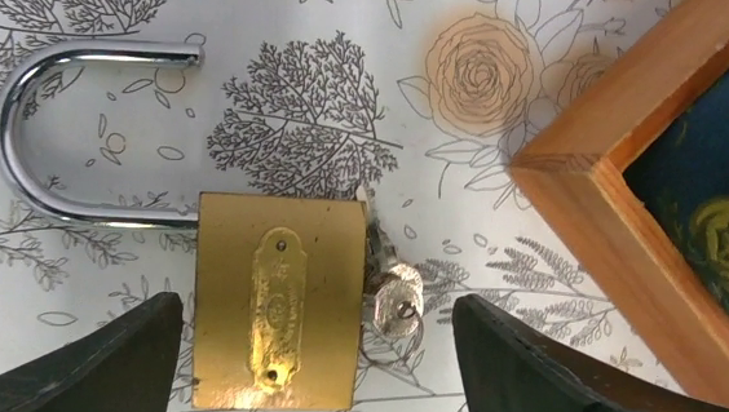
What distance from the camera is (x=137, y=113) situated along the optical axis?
0.549 feet

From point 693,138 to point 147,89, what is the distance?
149mm

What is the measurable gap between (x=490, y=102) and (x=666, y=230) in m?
0.068

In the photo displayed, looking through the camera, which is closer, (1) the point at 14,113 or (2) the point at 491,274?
(1) the point at 14,113

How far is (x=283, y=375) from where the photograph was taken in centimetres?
16.5

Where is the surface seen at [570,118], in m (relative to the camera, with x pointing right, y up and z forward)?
(0.065, 0.028, 0.184)

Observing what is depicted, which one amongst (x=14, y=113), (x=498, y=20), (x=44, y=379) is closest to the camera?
(x=44, y=379)

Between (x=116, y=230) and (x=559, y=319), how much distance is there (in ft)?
0.502

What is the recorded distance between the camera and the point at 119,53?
16.4cm

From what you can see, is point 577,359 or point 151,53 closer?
point 577,359

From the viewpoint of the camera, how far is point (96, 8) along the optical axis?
0.535 ft

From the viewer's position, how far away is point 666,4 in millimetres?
201

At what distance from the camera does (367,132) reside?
183mm

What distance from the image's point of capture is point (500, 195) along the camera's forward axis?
0.635 ft

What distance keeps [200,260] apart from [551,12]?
0.138 m

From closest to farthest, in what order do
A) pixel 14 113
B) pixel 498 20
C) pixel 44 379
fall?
pixel 44 379, pixel 14 113, pixel 498 20

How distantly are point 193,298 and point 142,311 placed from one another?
5.3 centimetres

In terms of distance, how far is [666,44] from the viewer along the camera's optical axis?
0.586ft

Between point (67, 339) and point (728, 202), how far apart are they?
0.602ft

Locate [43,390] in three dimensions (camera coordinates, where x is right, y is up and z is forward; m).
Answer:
(-0.048, -0.028, 0.078)

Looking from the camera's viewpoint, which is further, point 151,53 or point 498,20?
point 498,20

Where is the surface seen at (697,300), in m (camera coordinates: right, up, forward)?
(0.088, -0.025, 0.154)

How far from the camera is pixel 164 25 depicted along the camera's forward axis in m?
0.167
